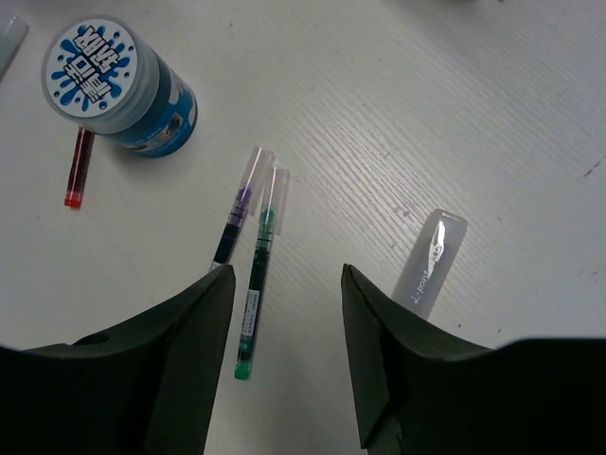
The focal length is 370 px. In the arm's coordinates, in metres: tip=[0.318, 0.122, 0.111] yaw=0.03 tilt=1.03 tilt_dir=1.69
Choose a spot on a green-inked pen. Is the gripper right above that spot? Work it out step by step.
Green-inked pen: at (276, 185)
Going straight down, the gripper lands at: (315, 278)
Error right in the picture ~ -0.025 m
Error up in the picture ~ 0.062 m
Picture right, in the arm's axes = (cos(yaw), sin(yaw)) = (cos(0.03), sin(0.03)) = (1.000, 0.030)
Picture up, in the arm's axes = (-sin(yaw), cos(yaw)) = (-0.030, 1.000)
Move = error right * picture right + error up * picture up = -0.025 * (1.000, 0.030) + 0.062 * (-0.030, 1.000) = (-0.027, 0.061) m
New position = tip + move = (0.318, 0.122) + (-0.027, 0.061) = (0.291, 0.183) m
Distance to move = sqrt((-0.027)**2 + 0.061**2) = 0.067 m
Lined up (within 0.02 m)? 0.067 >= 0.02, so no
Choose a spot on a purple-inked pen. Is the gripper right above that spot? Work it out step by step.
Purple-inked pen: at (261, 158)
Going straight down, the gripper lands at: (315, 278)
Error right in the picture ~ -0.037 m
Error up in the picture ~ 0.080 m
Picture right, in the arm's axes = (cos(yaw), sin(yaw)) = (cos(0.03), sin(0.03)) = (1.000, 0.030)
Picture up, in the arm's axes = (-sin(yaw), cos(yaw)) = (-0.030, 1.000)
Move = error right * picture right + error up * picture up = -0.037 * (1.000, 0.030) + 0.080 * (-0.030, 1.000) = (-0.039, 0.079) m
New position = tip + move = (0.318, 0.122) + (-0.039, 0.079) = (0.279, 0.201) m
Distance to move = sqrt((-0.039)**2 + 0.079**2) = 0.088 m
Lined up (within 0.02 m)? 0.088 >= 0.02, so no
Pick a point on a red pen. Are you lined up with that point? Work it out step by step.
Red pen: at (79, 171)
Going straight down, the gripper lands at: (315, 278)
Error right in the picture ~ -0.178 m
Error up in the picture ~ 0.077 m
Picture right, in the arm's axes = (cos(yaw), sin(yaw)) = (cos(0.03), sin(0.03)) = (1.000, 0.030)
Picture up, in the arm's axes = (-sin(yaw), cos(yaw)) = (-0.030, 1.000)
Move = error right * picture right + error up * picture up = -0.178 * (1.000, 0.030) + 0.077 * (-0.030, 1.000) = (-0.180, 0.072) m
New position = tip + move = (0.318, 0.122) + (-0.180, 0.072) = (0.138, 0.194) m
Distance to move = sqrt((-0.180)**2 + 0.072**2) = 0.194 m
Lined up (within 0.02 m)? 0.194 >= 0.02, so no
